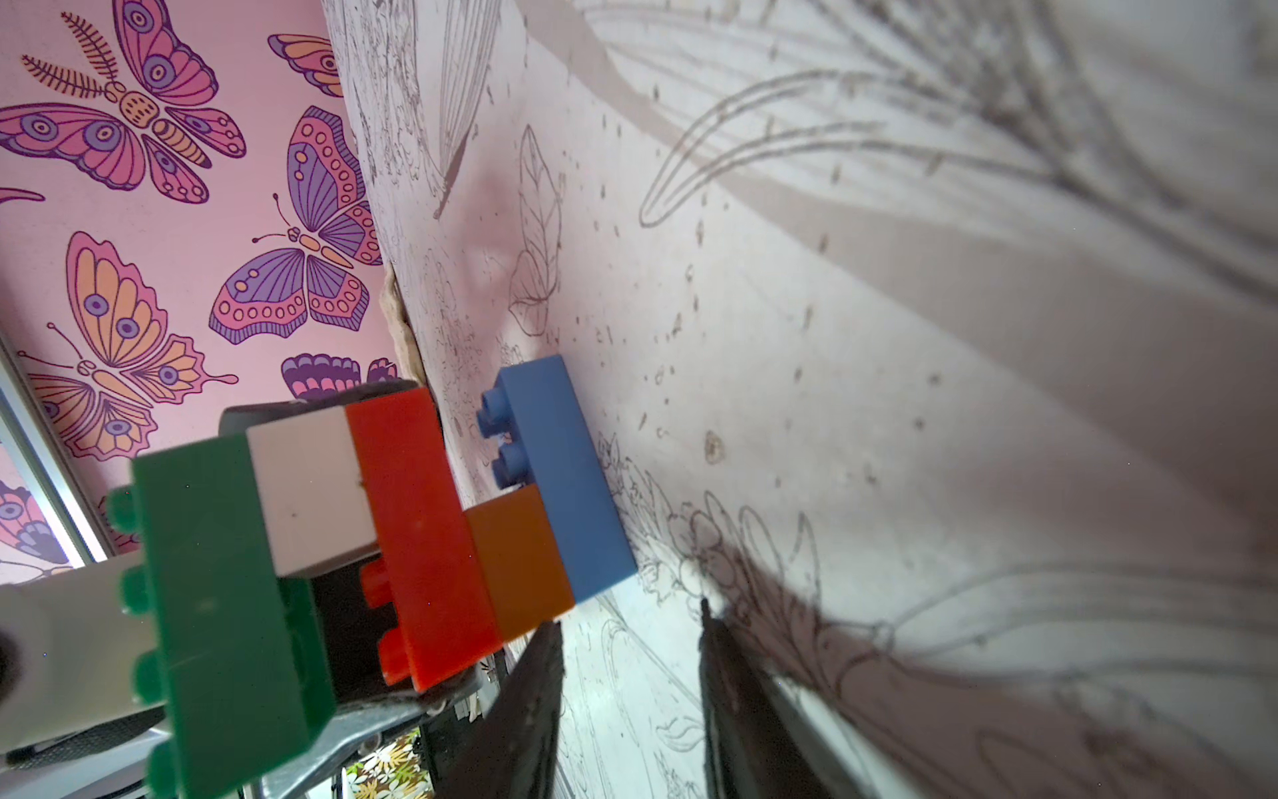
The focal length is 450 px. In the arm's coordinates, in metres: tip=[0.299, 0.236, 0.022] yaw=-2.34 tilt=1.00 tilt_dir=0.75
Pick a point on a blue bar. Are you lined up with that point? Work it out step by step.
Blue bar: at (560, 485)
Spot straight below the gripper: (693, 609)
Gap right in the picture: about -0.041 m
Gap up in the picture: about 0.013 m
Picture right, in the arm's axes = (cos(yaw), sin(yaw)) = (cos(-2.34), sin(-2.34)) = (-0.696, -0.718)
Picture up, in the arm's axes = (-sin(yaw), cos(yaw)) = (0.718, -0.696)
Move = gap right * picture right + gap up * picture up = -0.041 * (-0.696, -0.718) + 0.013 * (0.718, -0.696) = (0.038, 0.020) m
Target = tip + move = (0.299, 0.236) + (0.038, 0.020) = (0.337, 0.256) m
Distance to move = sqrt(0.038^2 + 0.020^2) = 0.043 m
Lined up (within 0.02 m)? 0.043 >= 0.02, so no
